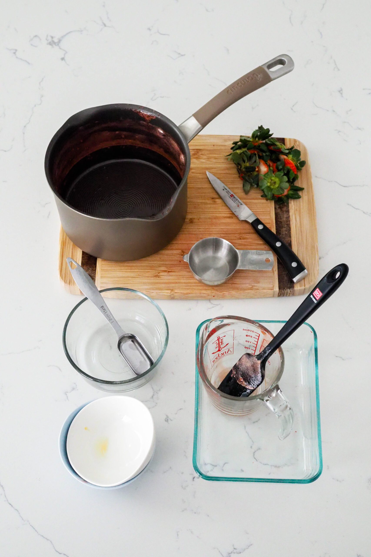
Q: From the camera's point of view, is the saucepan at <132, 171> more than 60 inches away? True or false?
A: False.
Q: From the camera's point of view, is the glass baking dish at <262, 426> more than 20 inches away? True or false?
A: True.
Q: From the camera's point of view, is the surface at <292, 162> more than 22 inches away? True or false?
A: True.
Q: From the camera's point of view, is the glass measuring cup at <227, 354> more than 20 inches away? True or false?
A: True.
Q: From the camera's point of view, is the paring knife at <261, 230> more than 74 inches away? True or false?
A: False.
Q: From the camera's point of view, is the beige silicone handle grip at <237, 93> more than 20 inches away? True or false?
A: True.
